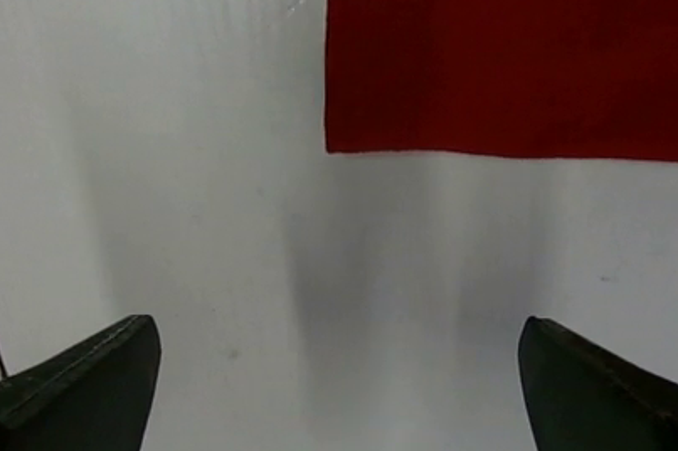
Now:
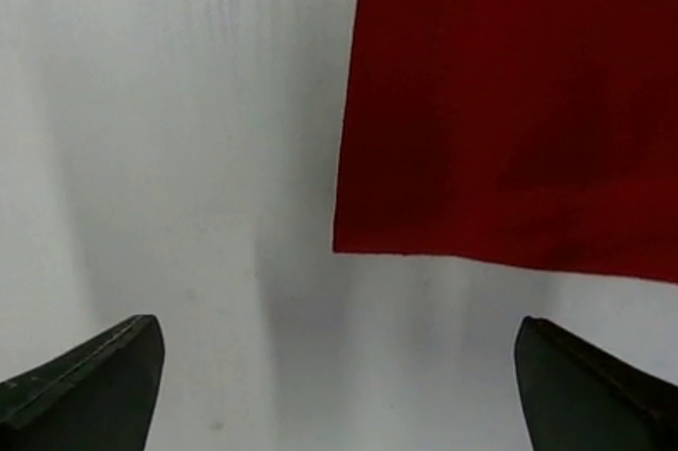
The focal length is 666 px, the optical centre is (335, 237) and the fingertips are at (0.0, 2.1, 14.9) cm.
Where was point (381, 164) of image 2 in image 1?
[367, 60]
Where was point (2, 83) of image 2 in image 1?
[10, 23]
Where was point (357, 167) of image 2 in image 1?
[344, 65]
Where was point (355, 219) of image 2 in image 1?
[346, 117]
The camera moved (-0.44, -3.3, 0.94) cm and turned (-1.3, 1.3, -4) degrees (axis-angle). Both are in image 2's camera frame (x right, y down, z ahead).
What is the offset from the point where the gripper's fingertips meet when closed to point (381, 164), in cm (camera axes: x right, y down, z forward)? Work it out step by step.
Match in image 1: (367, 60)
Lens distortion: small
With the camera's turn undone = (367, 60) rotated by (1.3, -1.3, 4) degrees = (365, 46)
Disparity in y = 46 − 164 = -118 px
Pixels from centre = 46 − 237 = -191 px
Depth = (focal length × move down − pixels from centre × move ahead) ÷ disparity = (666 × (-3.3) − (-191) × 0.94) ÷ (-118) = (-2197.8 − (-179.54)) ÷ (-118) = -2018.26 ÷ (-118) = 17.1 cm
Right of the camera = (x − centre x) × depth ÷ focal length = (381 − 335) × 17.1 ÷ 666 = 1.2 cm
Down from the camera = (y − centre y) × depth ÷ focal length = (164 − 237) × 17.1 ÷ 666 = -1.9 cm
Offset = (right, down, depth) − fingertips = (1.2, -1.9, 17.1) − (0.0, 2.1, 14.9) = (1.2, -4.0, 2.2) cm
Between the fingers? no
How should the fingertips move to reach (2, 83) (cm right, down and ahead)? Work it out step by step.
Match in image 1: (10, 23)
Lens distortion: small
With the camera's turn undone = (10, 23) rotated by (1.3, -1.3, 4) degrees = (5, -20)
Disparity in y = -20 − 83 = -103 px
Pixels from centre = -20 − 237 = -257 px
Depth = (focal length × move down − pixels from centre × move ahead) ÷ disparity = (666 × (-3.3) − (-257) × 0.94) ÷ (-103) = (-2197.8 − (-241.58)) ÷ (-103) = -1956.22 ÷ (-103) = 19.0 cm
Right of the camera = (x − centre x) × depth ÷ focal length = (2 − 335) × 19.0 ÷ 666 = -9.5 cm
Down from the camera = (y − centre y) × depth ÷ focal length = (83 − 237) × 19.0 ÷ 666 = -4.4 cm
Offset = (right, down, depth) − fingertips = (-9.5, -4.4, 19.0) − (0.0, 2.1, 14.9) = (-9.5, -6.5, 4.1) cm
Between the fingers? no
